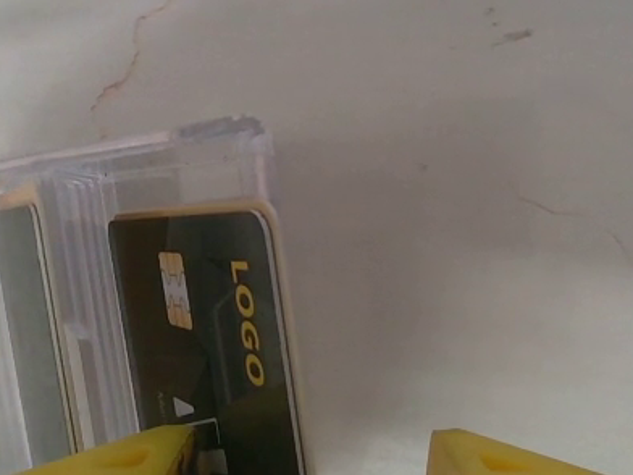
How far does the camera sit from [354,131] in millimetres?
133

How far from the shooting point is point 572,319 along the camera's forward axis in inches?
5.03

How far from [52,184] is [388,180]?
7.7 cm

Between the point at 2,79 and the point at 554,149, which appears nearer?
the point at 554,149

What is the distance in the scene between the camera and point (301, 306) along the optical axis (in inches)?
5.50

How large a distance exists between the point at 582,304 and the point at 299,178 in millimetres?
63

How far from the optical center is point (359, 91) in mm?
131

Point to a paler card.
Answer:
(34,327)

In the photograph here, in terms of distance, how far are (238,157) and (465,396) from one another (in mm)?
70

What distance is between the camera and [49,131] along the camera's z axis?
14.8 centimetres

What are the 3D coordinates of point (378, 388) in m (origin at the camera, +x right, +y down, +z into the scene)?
(0.013, 0.033, 0.138)

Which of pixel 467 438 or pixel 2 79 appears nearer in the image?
pixel 467 438

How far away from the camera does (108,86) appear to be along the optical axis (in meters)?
0.143

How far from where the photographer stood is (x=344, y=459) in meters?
0.142

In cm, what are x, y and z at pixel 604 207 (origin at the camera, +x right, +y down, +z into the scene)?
(5.6, -0.6, 12.4)

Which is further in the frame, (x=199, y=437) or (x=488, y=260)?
(x=488, y=260)

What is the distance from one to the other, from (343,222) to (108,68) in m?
0.064

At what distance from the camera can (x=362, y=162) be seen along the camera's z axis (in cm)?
13.3
